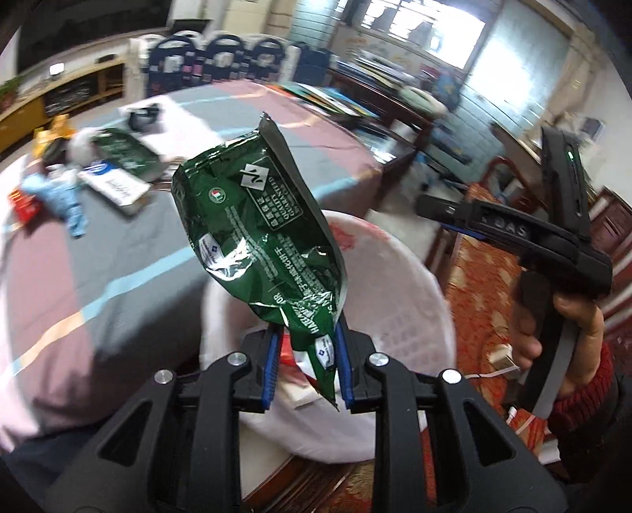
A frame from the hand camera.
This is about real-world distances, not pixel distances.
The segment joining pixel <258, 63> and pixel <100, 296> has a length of 192.3 cm.
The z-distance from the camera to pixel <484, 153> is 160.8 cm.
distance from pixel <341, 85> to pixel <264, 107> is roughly 63.3 cm
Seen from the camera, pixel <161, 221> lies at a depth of 23.9 cm.
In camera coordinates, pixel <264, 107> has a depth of 51.2 cm.
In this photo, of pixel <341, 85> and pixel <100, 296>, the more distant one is pixel <341, 85>.
